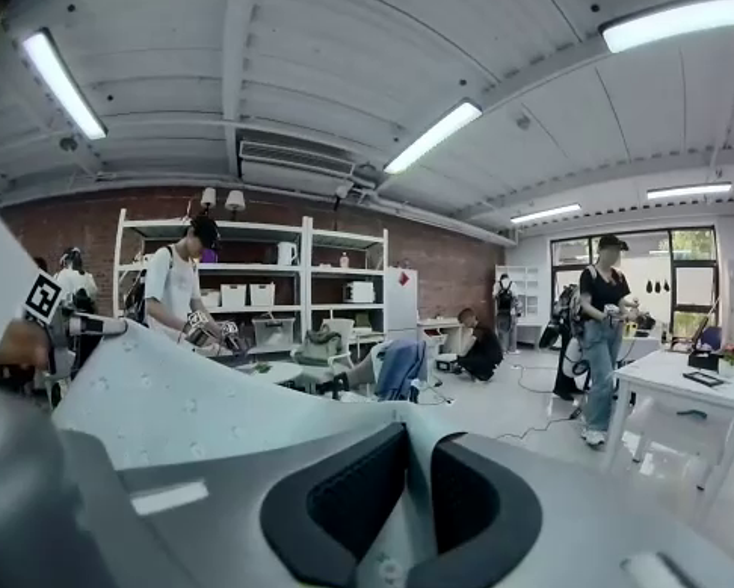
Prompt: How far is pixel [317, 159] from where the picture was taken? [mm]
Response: 2530 mm

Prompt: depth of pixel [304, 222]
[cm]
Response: 257.2 cm

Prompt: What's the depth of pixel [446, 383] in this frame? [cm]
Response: 269.9 cm

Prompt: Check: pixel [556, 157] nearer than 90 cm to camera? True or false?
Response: False

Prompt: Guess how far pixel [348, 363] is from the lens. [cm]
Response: 224.6 cm

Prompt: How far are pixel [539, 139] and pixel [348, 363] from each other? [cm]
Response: 323.7 cm

